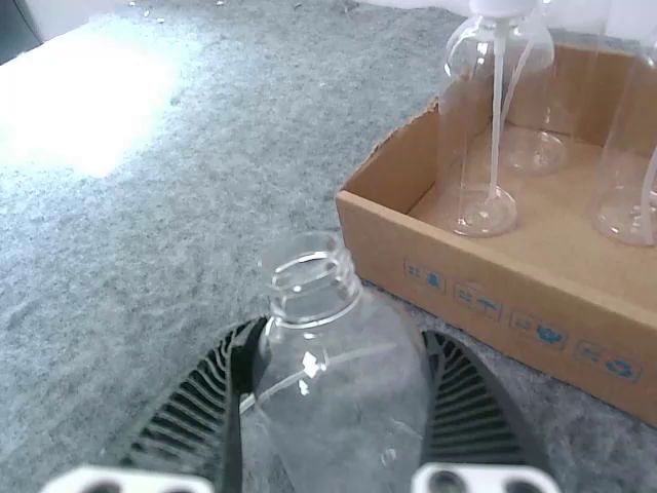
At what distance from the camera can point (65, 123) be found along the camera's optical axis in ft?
1.29

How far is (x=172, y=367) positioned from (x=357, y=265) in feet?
0.32

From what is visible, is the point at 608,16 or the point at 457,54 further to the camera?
the point at 608,16

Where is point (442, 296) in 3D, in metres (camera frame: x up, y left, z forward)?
(-0.020, -0.043, 0.192)

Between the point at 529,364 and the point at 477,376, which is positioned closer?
the point at 477,376

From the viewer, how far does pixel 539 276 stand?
0.15 meters

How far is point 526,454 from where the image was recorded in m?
0.08

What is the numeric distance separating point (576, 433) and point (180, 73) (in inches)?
16.50

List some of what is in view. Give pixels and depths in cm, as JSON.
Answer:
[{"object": "uncapped bottle", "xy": [334, 379], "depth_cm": 11.4}]

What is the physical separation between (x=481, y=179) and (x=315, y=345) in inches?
7.18

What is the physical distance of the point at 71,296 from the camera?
0.827ft

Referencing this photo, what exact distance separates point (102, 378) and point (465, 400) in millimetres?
181

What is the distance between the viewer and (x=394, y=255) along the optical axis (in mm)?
193

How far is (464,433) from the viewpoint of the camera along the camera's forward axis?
8.8 cm

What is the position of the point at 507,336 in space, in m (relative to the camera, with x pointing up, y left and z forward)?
(-0.035, -0.067, 0.182)

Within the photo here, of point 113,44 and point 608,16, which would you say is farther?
point 113,44

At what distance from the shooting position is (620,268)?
0.702 feet

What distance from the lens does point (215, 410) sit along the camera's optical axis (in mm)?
94
